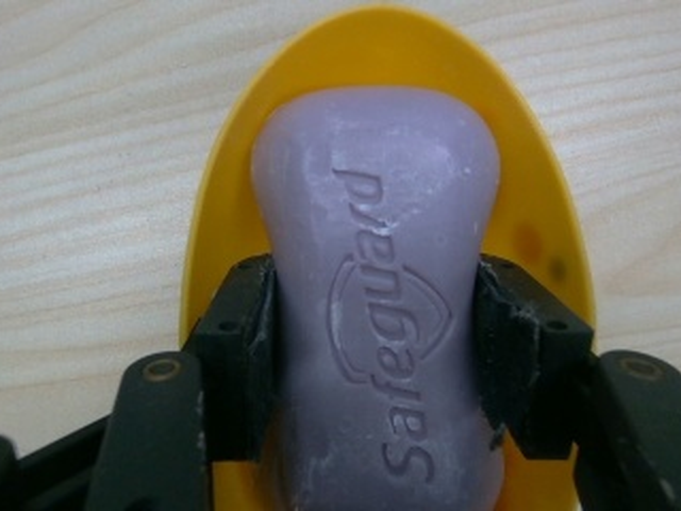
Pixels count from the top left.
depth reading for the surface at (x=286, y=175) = 8.4 cm
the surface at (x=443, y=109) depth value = 8.7 cm
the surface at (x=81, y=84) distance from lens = 14.4 cm
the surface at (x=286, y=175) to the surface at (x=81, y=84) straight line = 10.2 cm
